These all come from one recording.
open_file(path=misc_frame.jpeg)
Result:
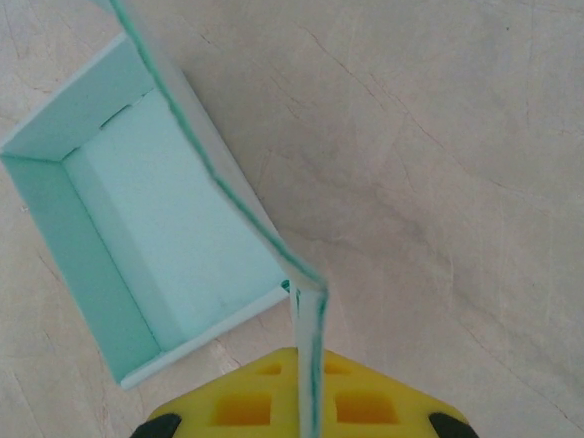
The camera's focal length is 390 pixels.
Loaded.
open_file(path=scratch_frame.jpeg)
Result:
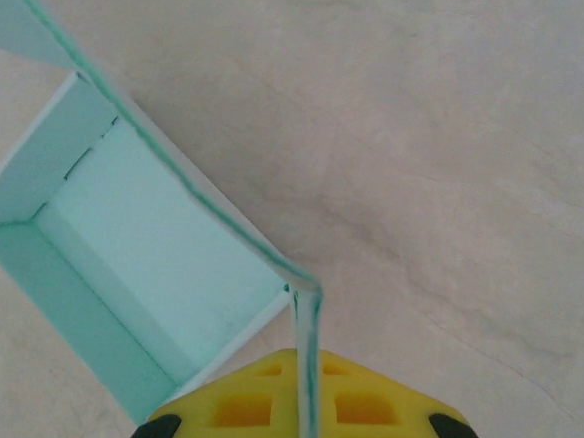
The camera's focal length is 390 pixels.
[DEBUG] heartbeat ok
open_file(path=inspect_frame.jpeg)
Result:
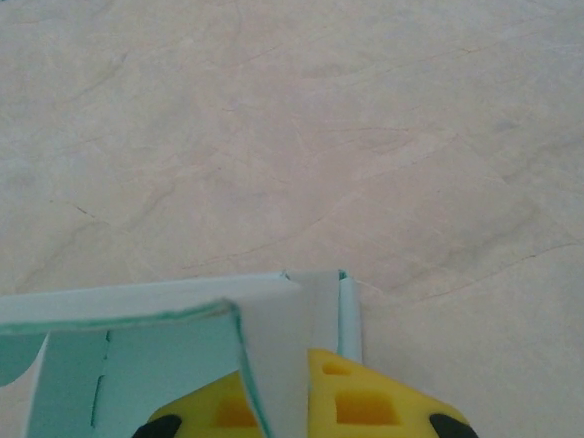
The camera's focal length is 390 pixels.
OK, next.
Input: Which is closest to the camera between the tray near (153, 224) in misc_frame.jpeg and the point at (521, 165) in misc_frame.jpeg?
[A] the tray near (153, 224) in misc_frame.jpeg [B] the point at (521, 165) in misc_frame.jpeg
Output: B
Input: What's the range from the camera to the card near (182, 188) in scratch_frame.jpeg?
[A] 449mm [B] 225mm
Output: B
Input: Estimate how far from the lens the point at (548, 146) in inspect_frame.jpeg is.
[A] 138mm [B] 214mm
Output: B
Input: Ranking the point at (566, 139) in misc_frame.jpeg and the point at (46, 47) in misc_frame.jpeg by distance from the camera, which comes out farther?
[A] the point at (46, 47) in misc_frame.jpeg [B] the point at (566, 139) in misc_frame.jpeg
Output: A
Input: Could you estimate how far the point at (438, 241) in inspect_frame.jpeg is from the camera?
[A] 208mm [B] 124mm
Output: A
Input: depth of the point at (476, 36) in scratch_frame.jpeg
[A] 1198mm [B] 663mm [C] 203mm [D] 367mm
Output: C
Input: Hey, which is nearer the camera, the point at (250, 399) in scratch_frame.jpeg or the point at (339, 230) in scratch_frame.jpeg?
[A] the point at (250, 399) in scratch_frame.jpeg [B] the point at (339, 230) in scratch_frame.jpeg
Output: A
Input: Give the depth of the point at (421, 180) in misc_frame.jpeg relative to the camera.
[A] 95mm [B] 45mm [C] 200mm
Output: C
